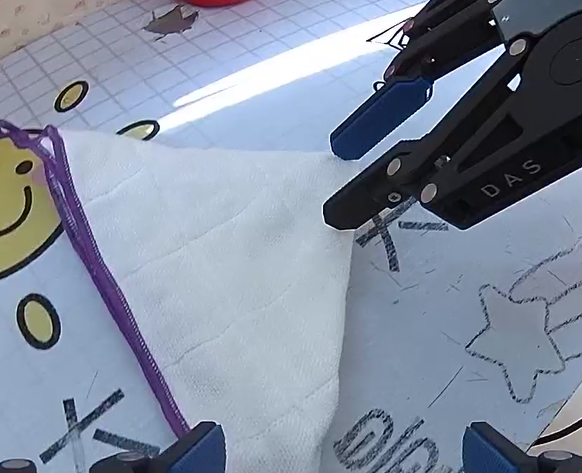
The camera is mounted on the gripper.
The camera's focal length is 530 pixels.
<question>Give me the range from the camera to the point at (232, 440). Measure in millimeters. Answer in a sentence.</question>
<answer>From the lens, the point at (232, 440) is about 203 millimeters away.</answer>
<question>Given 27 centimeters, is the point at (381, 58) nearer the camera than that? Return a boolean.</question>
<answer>false</answer>
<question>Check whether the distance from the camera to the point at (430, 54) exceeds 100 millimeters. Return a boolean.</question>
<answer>true</answer>
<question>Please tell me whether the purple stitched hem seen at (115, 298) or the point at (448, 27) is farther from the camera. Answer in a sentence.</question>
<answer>Between the purple stitched hem seen at (115, 298) and the point at (448, 27), the more distant from the lens is the purple stitched hem seen at (115, 298).</answer>
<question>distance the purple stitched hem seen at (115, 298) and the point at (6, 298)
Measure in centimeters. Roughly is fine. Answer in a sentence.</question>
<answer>Measured in 3D, the distance from the purple stitched hem seen at (115, 298) to the point at (6, 298) is 7 centimeters.</answer>
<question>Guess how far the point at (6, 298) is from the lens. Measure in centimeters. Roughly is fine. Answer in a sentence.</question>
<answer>The point at (6, 298) has a depth from the camera of 24 centimeters.</answer>
